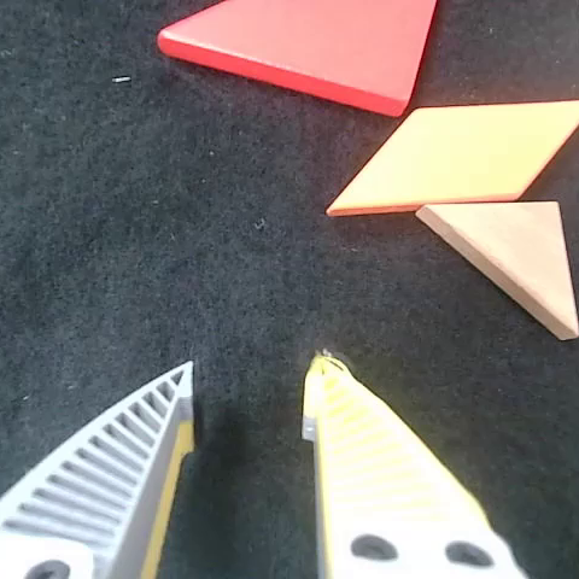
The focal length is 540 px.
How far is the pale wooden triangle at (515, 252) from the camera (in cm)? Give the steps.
Real span ≈ 2.9 cm
Endpoints: (492, 280), (558, 204)
Span in the image = √((558 - 492)² + (280 - 204)²) = 101 px
Depth = focal length × real span / span in the image = 540 × 2.9 / 101 = 15.5 cm
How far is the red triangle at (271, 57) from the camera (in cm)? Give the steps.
Real span ≈ 7.2 cm
Endpoints: (180, 57), (420, 57)
Span in the image = 420 - 180 = 240 px
Depth = focal length × real span / span in the image = 540 × 7.2 / 240 = 16.2 cm
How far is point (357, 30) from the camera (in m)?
0.16
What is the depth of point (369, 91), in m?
0.16
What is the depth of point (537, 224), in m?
0.15
